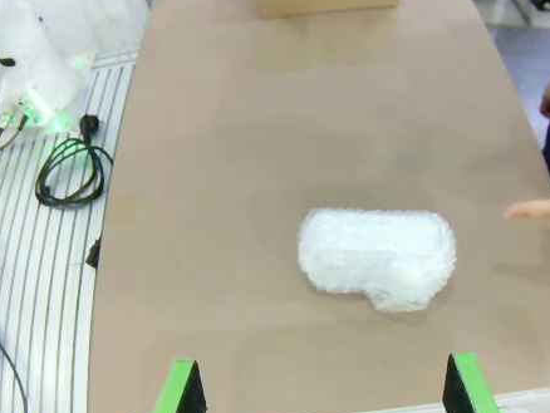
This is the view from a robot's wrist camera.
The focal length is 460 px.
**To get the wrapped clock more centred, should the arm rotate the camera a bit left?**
no

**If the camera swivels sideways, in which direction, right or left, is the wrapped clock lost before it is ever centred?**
left

